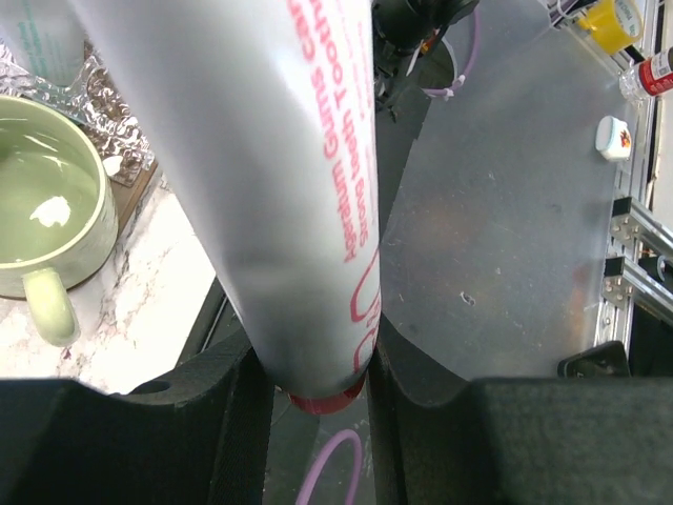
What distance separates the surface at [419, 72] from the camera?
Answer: about 50.8 cm
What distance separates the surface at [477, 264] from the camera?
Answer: about 50.6 cm
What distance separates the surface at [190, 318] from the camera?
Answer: about 34.4 cm
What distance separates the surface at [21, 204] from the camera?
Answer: about 27.3 cm
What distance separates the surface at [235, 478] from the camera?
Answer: about 8.4 cm
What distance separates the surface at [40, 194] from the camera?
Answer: about 27.7 cm
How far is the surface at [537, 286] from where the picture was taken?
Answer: about 55.3 cm
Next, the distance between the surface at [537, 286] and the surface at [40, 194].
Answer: about 55.1 cm
